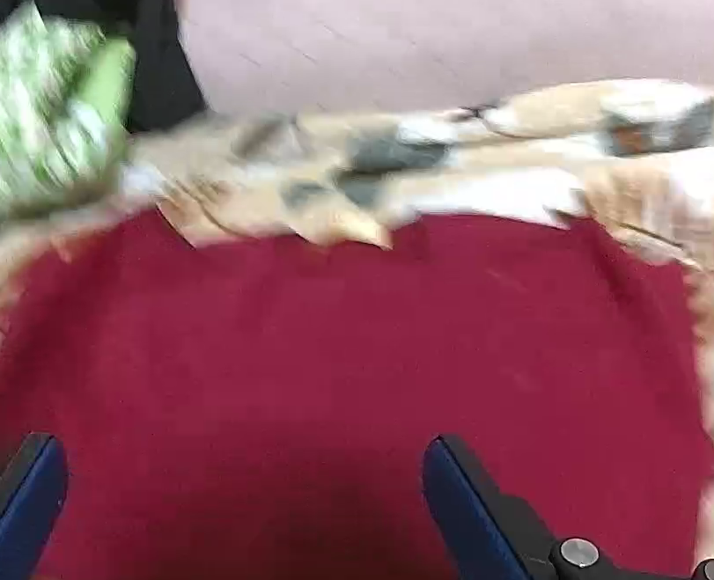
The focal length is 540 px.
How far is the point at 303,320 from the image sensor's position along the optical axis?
317 mm

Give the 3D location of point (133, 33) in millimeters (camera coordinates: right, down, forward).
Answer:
(-240, -296, 529)

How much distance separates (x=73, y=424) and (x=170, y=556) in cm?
11.0

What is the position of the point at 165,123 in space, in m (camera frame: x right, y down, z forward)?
(-0.192, -0.174, 0.517)

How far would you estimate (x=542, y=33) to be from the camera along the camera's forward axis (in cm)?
41.8

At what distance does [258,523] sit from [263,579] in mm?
28

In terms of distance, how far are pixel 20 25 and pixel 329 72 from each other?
37.9 cm

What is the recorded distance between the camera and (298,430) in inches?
10.29

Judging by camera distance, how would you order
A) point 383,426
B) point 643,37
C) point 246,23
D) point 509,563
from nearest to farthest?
point 509,563, point 383,426, point 643,37, point 246,23

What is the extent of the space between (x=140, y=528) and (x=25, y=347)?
152 mm

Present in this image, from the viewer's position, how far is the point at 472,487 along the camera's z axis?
0.312ft

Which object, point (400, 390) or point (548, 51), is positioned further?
point (548, 51)

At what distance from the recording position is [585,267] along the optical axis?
0.300 meters

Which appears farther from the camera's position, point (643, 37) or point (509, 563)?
point (643, 37)

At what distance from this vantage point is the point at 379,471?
0.238 meters

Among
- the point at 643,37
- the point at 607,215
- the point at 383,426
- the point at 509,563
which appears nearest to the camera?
the point at 509,563

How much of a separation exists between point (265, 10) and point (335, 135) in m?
0.148

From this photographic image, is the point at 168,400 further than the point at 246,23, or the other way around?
the point at 246,23

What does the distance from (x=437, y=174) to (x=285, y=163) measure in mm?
159

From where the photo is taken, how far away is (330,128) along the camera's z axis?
0.485 meters

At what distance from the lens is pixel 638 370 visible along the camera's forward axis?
0.793ft

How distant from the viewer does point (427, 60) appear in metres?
0.452

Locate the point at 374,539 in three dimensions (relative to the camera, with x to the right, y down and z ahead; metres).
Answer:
(0.011, 0.105, 0.214)
